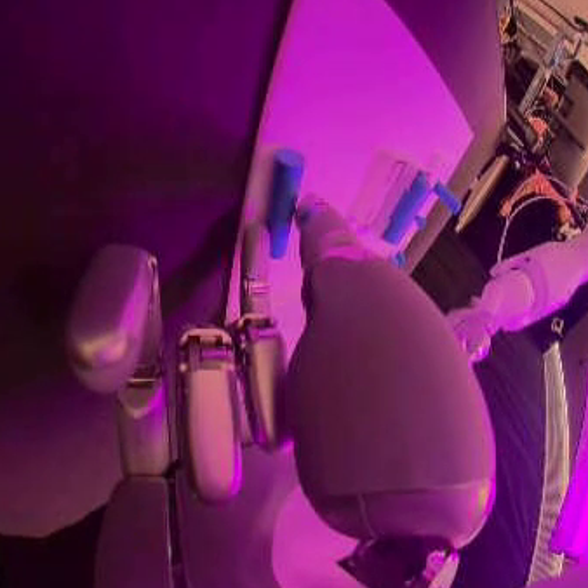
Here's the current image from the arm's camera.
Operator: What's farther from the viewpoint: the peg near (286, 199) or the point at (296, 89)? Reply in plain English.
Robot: The peg near (286, 199) is further.
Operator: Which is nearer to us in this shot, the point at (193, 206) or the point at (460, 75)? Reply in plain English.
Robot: The closer one is the point at (193, 206).
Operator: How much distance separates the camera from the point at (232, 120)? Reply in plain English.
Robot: 83 mm or so.
